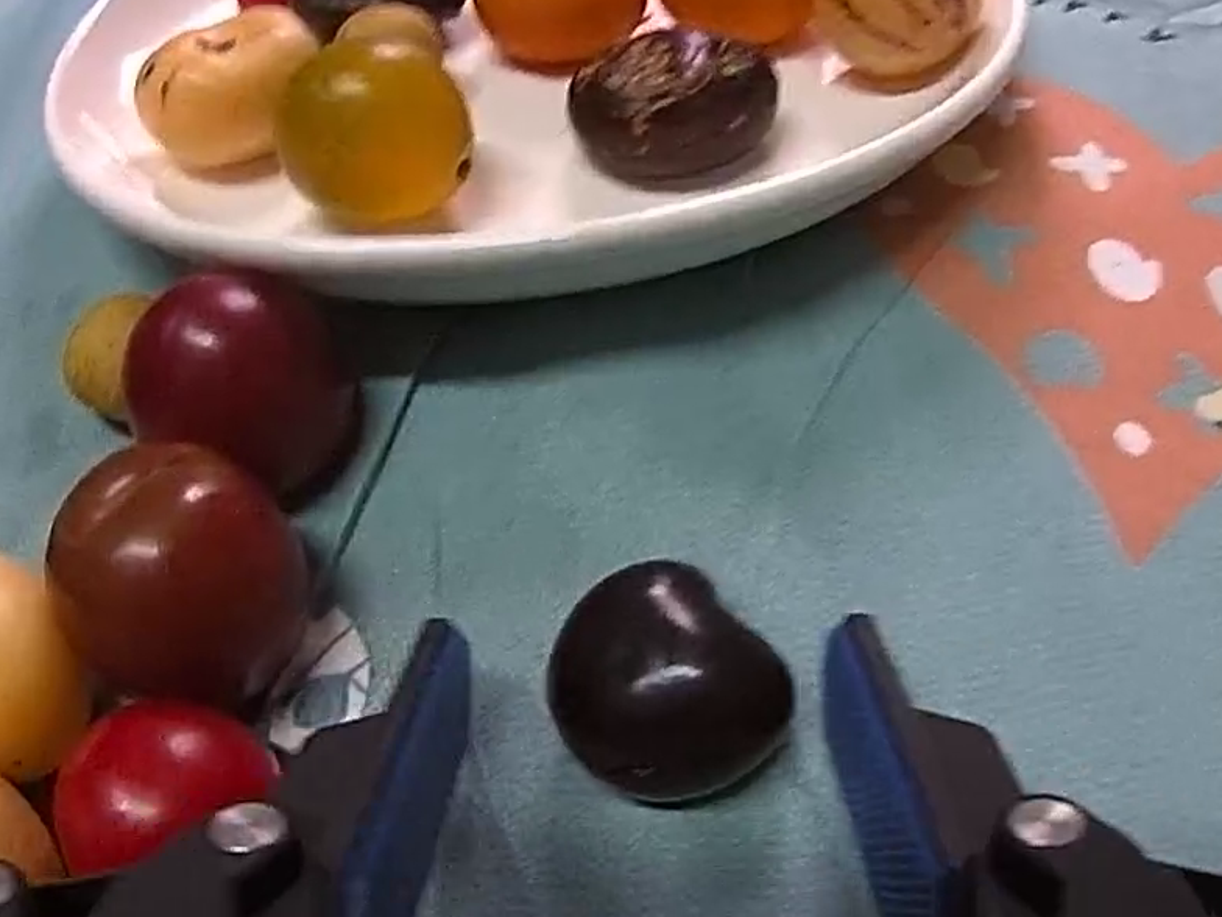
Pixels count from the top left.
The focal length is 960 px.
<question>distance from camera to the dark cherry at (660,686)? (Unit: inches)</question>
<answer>~4.4 in</answer>
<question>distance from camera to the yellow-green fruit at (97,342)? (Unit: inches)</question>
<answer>~6.4 in</answer>
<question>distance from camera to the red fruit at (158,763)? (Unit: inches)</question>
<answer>~4.0 in</answer>
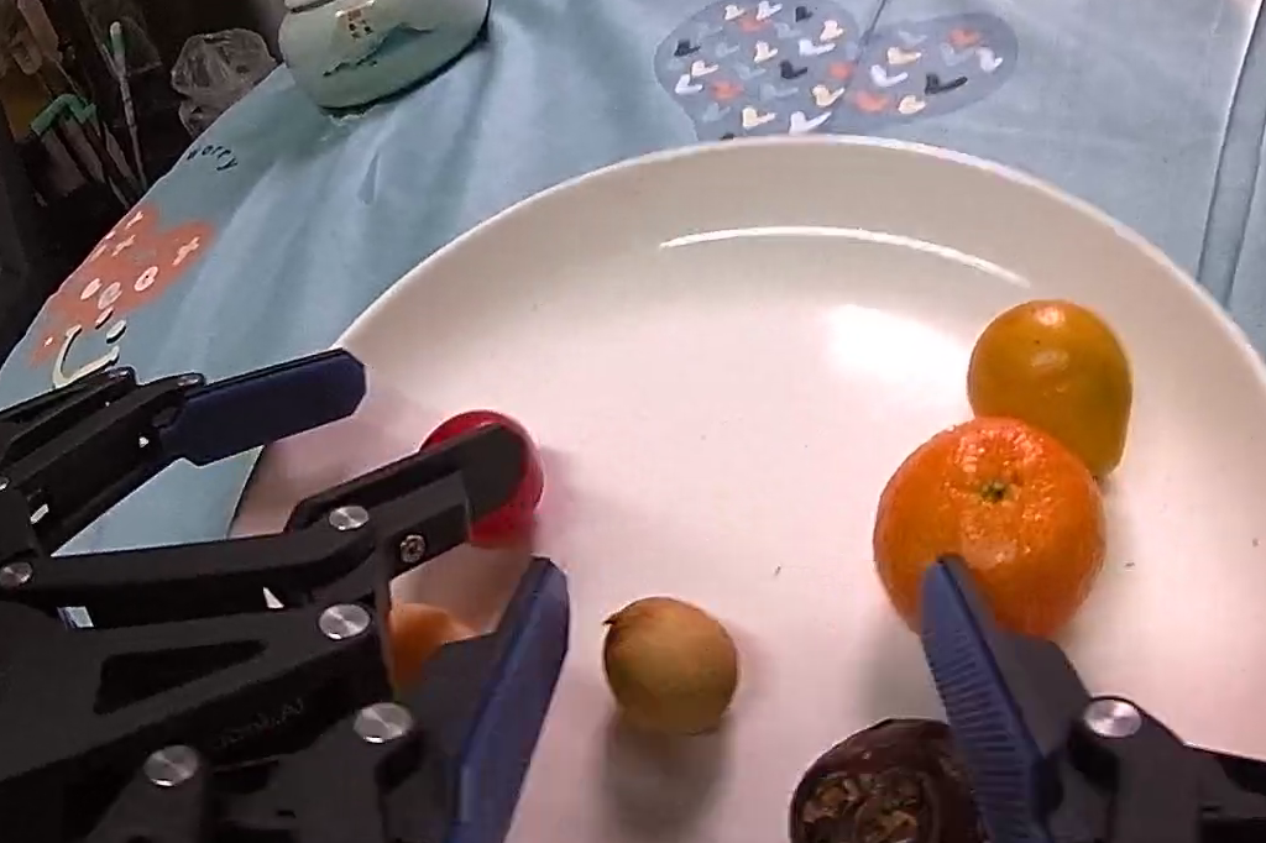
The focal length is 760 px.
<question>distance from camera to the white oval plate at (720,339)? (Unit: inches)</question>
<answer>~8.5 in</answer>
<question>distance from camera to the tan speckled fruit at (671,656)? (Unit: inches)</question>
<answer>~5.1 in</answer>
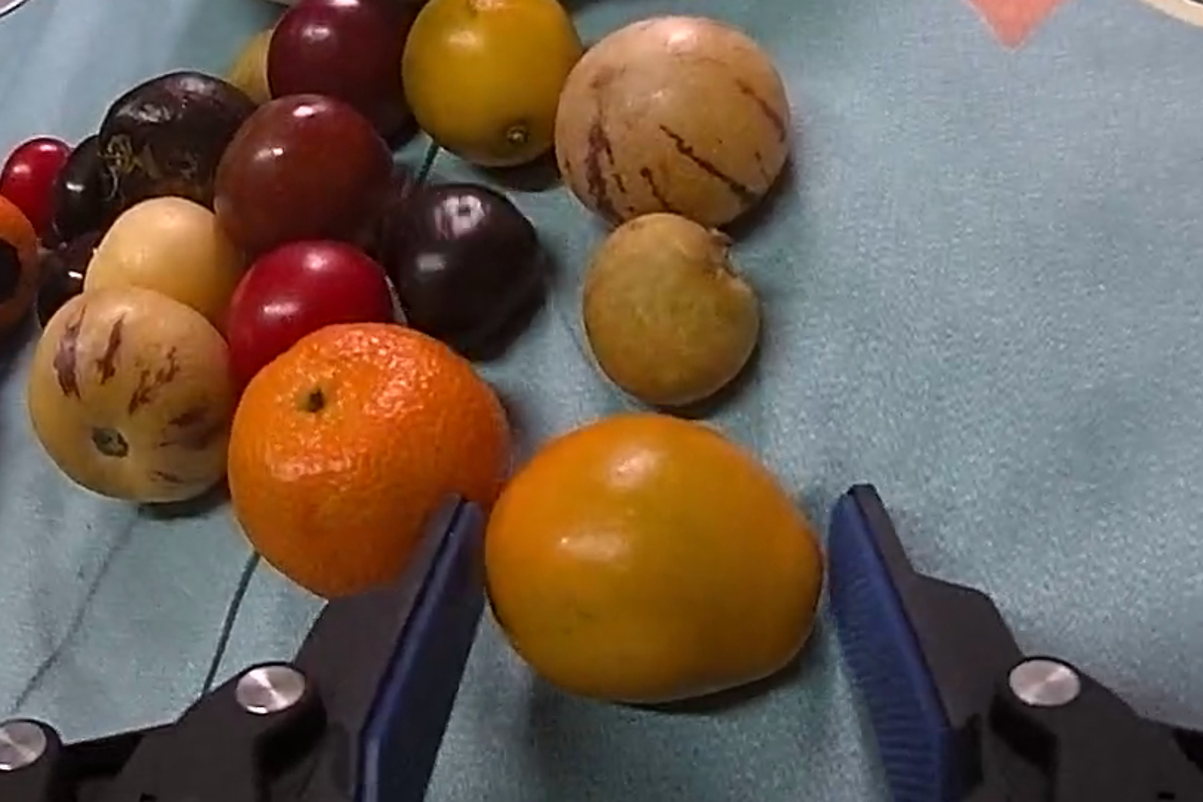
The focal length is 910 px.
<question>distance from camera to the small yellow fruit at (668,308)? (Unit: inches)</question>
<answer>~5.2 in</answer>
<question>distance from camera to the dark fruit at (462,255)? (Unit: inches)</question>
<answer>~6.0 in</answer>
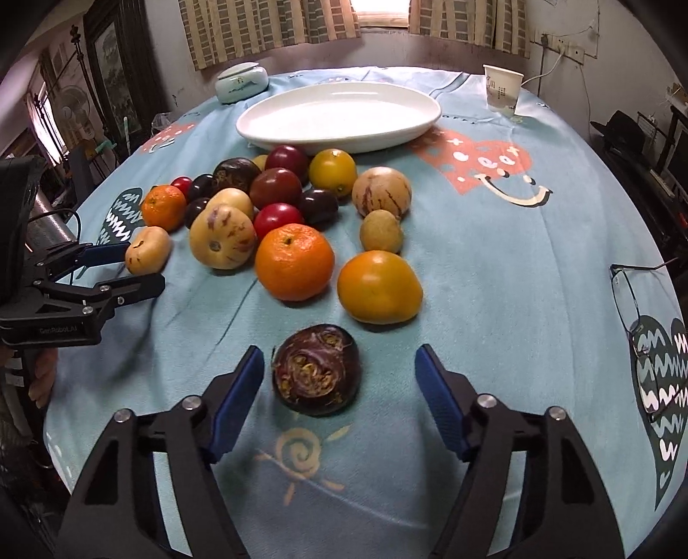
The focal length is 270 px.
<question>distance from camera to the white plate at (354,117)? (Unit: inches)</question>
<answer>~12.0 in</answer>
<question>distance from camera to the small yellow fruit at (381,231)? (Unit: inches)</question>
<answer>~6.0 in</answer>
